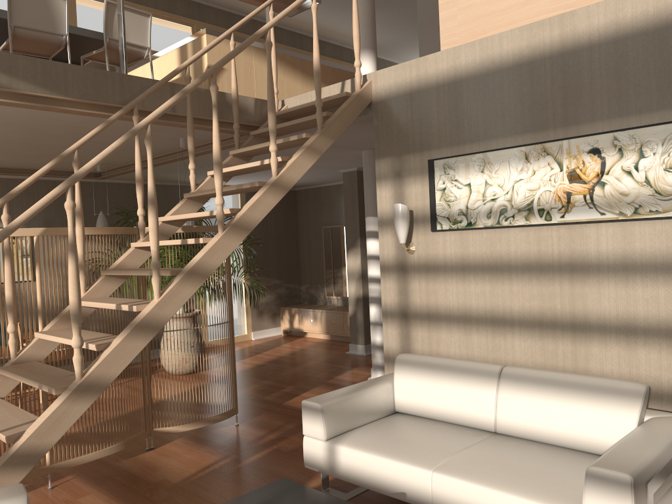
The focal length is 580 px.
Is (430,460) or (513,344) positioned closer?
(430,460)

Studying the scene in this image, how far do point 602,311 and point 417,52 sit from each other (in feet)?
30.3

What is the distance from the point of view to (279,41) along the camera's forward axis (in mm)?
9658

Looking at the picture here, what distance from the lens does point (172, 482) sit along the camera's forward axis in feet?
12.1

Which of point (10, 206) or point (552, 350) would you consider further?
point (10, 206)

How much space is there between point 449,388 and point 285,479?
108 centimetres

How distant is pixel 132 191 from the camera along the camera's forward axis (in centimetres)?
774

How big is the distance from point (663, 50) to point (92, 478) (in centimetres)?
419

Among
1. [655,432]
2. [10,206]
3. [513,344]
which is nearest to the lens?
[655,432]

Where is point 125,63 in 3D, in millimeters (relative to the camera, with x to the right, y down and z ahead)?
(-1465, -1305, 4041)

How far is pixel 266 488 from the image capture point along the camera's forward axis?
2793 millimetres

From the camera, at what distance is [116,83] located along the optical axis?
3.99 m

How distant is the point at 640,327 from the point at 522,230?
2.77ft

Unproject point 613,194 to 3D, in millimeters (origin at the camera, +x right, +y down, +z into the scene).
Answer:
(1496, -309, 3133)

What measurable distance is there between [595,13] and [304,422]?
2.77 meters

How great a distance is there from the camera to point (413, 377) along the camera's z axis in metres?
3.55

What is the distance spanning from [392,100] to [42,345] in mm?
2793

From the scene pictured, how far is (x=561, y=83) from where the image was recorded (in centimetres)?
332

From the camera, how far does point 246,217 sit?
11.3 ft

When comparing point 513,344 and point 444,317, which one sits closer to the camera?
point 513,344

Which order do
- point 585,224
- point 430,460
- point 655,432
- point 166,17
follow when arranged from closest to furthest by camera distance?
point 655,432, point 430,460, point 585,224, point 166,17

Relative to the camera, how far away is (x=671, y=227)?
2959 millimetres

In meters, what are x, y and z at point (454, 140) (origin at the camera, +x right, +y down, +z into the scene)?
(0.78, -0.73, 3.82)
